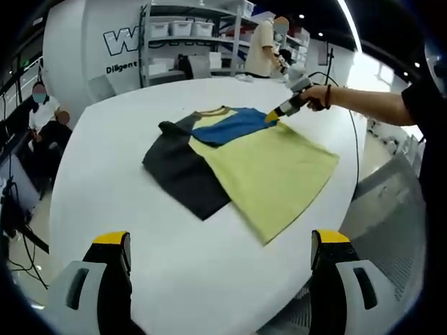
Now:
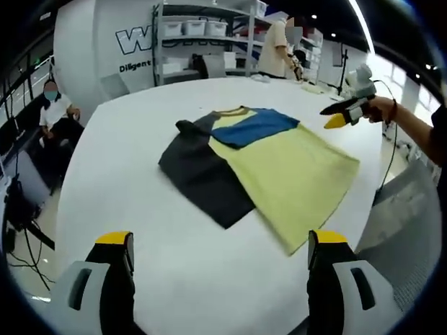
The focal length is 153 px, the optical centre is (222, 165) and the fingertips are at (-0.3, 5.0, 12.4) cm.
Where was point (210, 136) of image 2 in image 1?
[191, 136]
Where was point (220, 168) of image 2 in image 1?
[198, 166]
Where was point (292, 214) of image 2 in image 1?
[268, 207]
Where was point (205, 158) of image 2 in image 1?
[185, 156]
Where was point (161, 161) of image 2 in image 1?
[145, 160]
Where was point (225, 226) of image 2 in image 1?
[202, 219]
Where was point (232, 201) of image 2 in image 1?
[210, 196]
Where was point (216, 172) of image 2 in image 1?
[195, 169]
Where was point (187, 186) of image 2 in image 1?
[168, 184]
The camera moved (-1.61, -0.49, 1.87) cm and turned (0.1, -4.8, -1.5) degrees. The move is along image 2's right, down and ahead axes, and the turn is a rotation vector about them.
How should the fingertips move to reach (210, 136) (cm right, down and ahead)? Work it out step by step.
Same point in image 1: (191, 136)
Lens distortion: small
Without the rotation = (191, 136) rotated by (-0.1, 4.8, 1.5) degrees = (205, 136)
Shift in x = 205 − 210 = -5 px, too small to triangulate
Depth ≈ 36.3 cm
Right of the camera = (x − centre x) × depth ÷ focal length = (210 − 222) × 36.3 ÷ 153 = -2.8 cm
Down from the camera = (y − centre y) × depth ÷ focal length = (136 − 165) × 36.3 ÷ 153 = -6.9 cm
From the fingertips = (right, down, depth) − fingertips = (-2.8, -6.9, 36.3) − (-0.3, 5.0, 12.4) = (-2.5, -11.9, 23.9) cm
Between the fingers? no
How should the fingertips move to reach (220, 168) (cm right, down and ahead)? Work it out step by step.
Same point in image 1: (198, 166)
Lens distortion: small
Without the rotation = (198, 166) rotated by (-0.1, 4.8, 1.5) degrees = (211, 166)
Shift in x = 211 − 220 = -9 px, too small to triangulate
Depth ≈ 27.4 cm
Right of the camera = (x − centre x) × depth ÷ focal length = (220 − 222) × 27.4 ÷ 153 = -0.4 cm
Down from the camera = (y − centre y) × depth ÷ focal length = (168 − 165) × 27.4 ÷ 153 = 0.5 cm
From the fingertips = (right, down, depth) − fingertips = (-0.4, 0.5, 27.4) − (-0.3, 5.0, 12.4) = (-0.1, -4.5, 15.0) cm
Between the fingers? no
